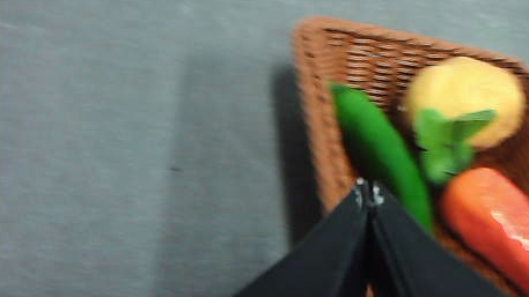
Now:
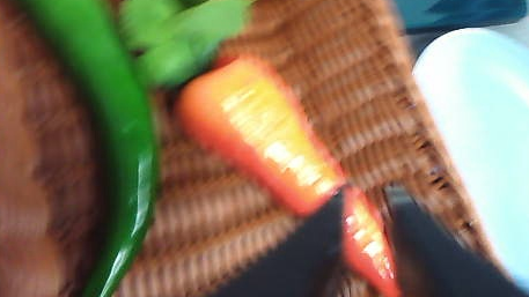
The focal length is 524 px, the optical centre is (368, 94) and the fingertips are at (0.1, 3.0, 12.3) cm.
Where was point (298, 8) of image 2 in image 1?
[524, 163]
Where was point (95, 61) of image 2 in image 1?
[391, 158]
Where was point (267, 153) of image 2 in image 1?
[514, 234]
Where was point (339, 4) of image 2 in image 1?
out of view
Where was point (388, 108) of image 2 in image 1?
out of view
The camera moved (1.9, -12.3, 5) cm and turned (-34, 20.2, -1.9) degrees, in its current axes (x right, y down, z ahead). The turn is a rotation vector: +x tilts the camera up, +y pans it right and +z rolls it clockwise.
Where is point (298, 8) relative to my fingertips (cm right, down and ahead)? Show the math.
Same point in image 1: (524, 163)
Lens distortion: small
Without the rotation = (524, 163) rotated by (34, -20.2, 1.9) degrees = (338, -164)
Shift in y = -164 − 8 = -172 px
Pixels from centre = -164 − 94 = -258 px
Depth = (focal length × move down − pixels from centre × move ahead) ÷ shift = (524 × (-12.3) − (-258) × 5) ÷ (-172) = (-6445.2 − (-1290)) ÷ (-172) = -5155.2 ÷ (-172) = 30.0 cm
Right of the camera = (x − centre x) × depth ÷ focal length = (298 − 368) × 30.0 ÷ 524 = -4.0 cm
Down from the camera = (y − centre y) × depth ÷ focal length = (8 − 94) × 30.0 ÷ 524 = -4.9 cm
From the fingertips = (right, down, depth) − fingertips = (-4.0, -4.9, 30.0) − (0.1, 3.0, 12.3) = (-4.1, -7.9, 17.7) cm
Between the fingers? no
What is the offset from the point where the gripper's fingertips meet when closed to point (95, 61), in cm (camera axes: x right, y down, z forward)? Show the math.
Same point in image 1: (391, 158)
Lens distortion: small
Without the rotation = (391, 158) rotated by (34, -20.2, 1.9) degrees = (189, -186)
Shift in y = -186 − 61 = -247 px
Pixels from centre = -186 − 94 = -280 px
Depth = (focal length × move down − pixels from centre × move ahead) ÷ shift = (524 × (-12.3) − (-280) × 5) ÷ (-247) = (-6445.2 − (-1400)) ÷ (-247) = -5045.2 ÷ (-247) = 20.4 cm
Right of the camera = (x − centre x) × depth ÷ focal length = (95 − 368) × 20.4 ÷ 524 = -10.6 cm
Down from the camera = (y − centre y) × depth ÷ focal length = (61 − 94) × 20.4 ÷ 524 = -1.3 cm
From the fingertips = (right, down, depth) − fingertips = (-10.6, -1.3, 20.4) − (0.1, 3.0, 12.3) = (-10.7, -4.3, 8.1) cm
Between the fingers? no
